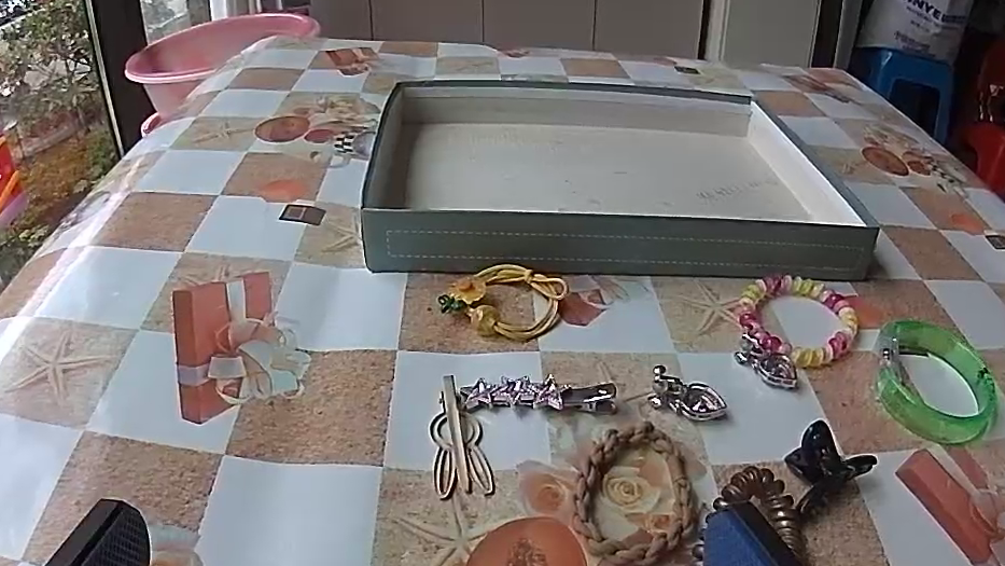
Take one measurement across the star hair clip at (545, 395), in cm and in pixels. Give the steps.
Physical size ≈ 6.5 cm
Opposite edges: (458, 394), (617, 396)
Apparent size = √((617 - 458)² + (396 - 394)²) = 159 px
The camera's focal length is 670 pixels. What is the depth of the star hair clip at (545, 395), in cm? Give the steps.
Distance from the camera = focal length · physical size / apparent size = 670 · 6.5 / 159 = 27.4 cm
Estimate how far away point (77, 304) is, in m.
0.312
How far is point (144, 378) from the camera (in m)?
0.276
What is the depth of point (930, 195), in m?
0.415
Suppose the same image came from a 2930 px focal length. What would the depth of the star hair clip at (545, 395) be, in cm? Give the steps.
Distance from the camera = focal length · physical size / apparent size = 2930 · 6.5 / 159 = 119.8 cm
